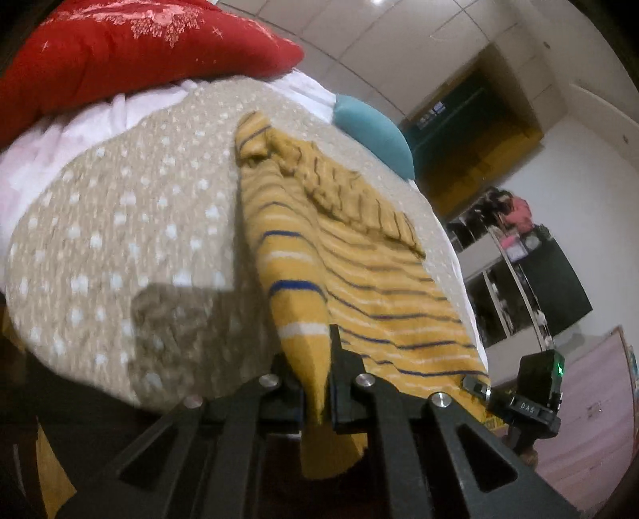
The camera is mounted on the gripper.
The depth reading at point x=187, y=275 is 0.19 metres.
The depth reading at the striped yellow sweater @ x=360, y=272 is 0.35 metres.
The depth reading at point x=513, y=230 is 1.80 metres.
